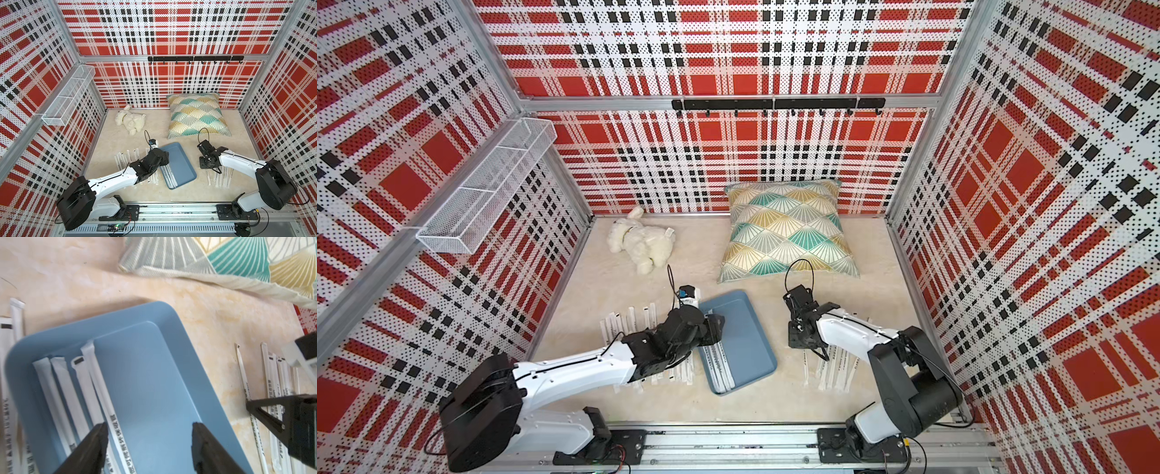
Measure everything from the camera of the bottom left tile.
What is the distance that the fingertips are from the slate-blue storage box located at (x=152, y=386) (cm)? 11.0 cm
